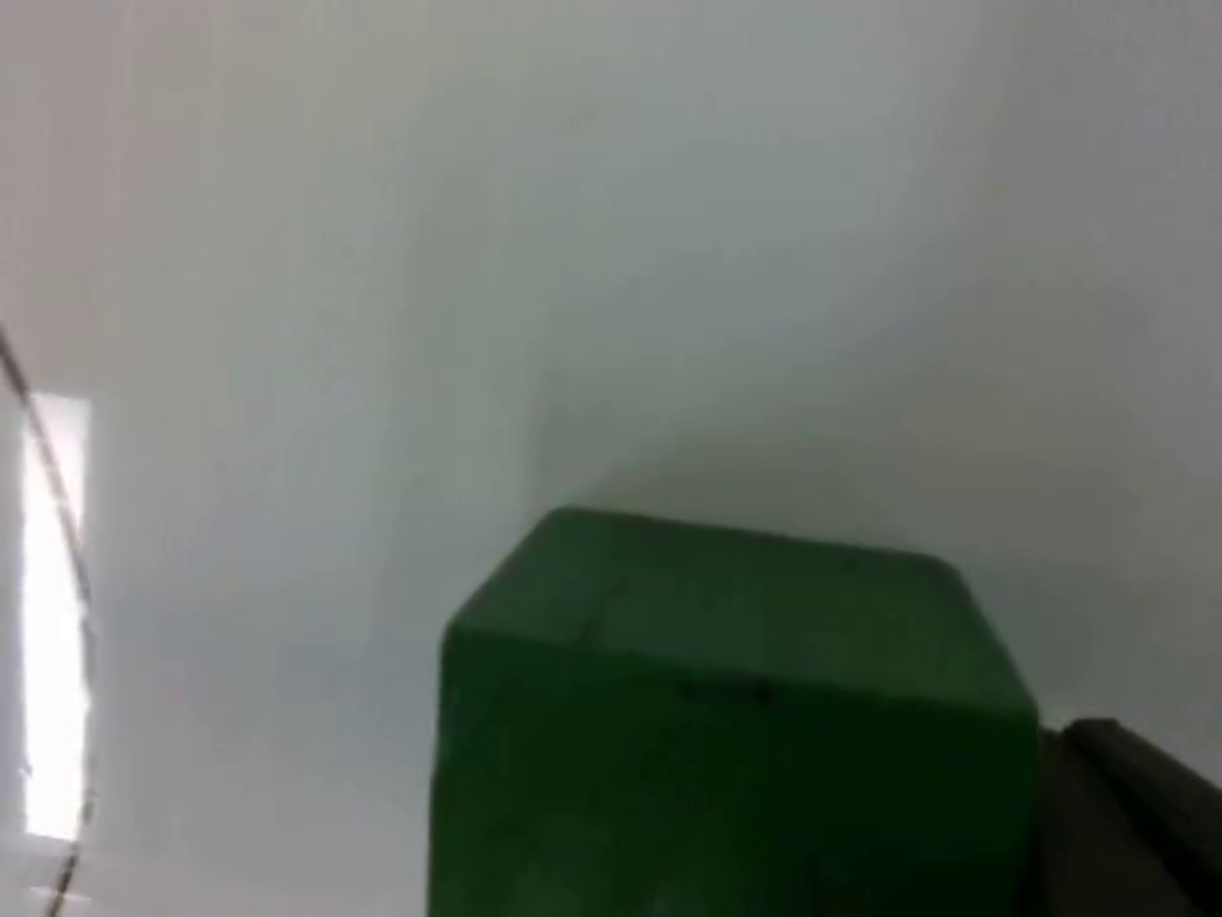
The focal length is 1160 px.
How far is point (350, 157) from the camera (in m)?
0.15
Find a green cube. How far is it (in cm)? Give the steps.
Location: (701, 721)
Opposite edges: (440, 713), (1035, 713)
Size in the image = 1035 - 440 = 595 px
True size: about 5.2 cm
Distance from the camera = focal length * true size / size in the image = 1160 * 5.2 / 595 = 10.1 cm
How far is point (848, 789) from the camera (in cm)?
10.0
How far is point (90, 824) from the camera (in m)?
0.18
